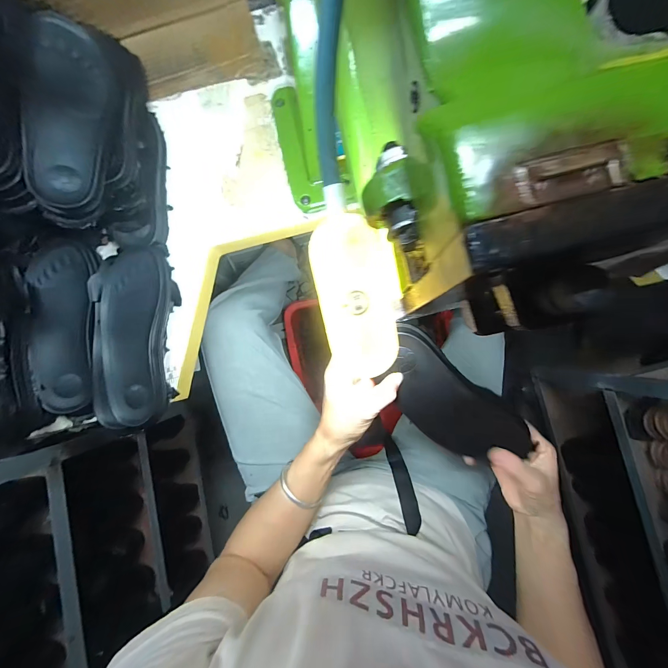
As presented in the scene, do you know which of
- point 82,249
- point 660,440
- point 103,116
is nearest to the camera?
point 103,116

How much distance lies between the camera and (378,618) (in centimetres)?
22.4

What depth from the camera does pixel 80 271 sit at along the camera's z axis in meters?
0.420

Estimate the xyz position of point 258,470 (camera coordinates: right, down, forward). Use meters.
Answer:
(-0.130, 0.234, 0.509)

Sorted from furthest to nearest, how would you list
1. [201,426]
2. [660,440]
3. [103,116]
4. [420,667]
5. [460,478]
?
1. [201,426]
2. [660,440]
3. [460,478]
4. [103,116]
5. [420,667]

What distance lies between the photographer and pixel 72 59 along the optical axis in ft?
1.248

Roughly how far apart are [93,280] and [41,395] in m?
0.165

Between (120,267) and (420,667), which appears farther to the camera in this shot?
(120,267)

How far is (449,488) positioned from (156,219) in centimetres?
59.7

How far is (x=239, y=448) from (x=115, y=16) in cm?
69.4

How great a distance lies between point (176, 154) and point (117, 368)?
0.319m

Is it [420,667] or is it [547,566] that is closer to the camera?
[420,667]

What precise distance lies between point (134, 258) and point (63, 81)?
0.218m

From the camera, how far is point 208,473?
1078mm

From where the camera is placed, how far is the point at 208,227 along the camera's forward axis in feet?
1.441

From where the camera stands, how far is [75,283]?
1.367 feet

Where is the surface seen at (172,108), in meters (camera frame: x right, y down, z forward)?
(-0.242, -0.337, 0.447)

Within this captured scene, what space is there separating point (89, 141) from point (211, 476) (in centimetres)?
104.5

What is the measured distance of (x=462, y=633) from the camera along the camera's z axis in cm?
22.5

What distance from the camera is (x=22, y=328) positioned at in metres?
0.391

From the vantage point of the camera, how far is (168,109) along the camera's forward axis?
447 mm

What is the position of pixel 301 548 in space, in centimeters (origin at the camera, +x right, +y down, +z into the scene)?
(-4.0, 26.4, 36.7)

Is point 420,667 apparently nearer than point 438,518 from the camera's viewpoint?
Yes
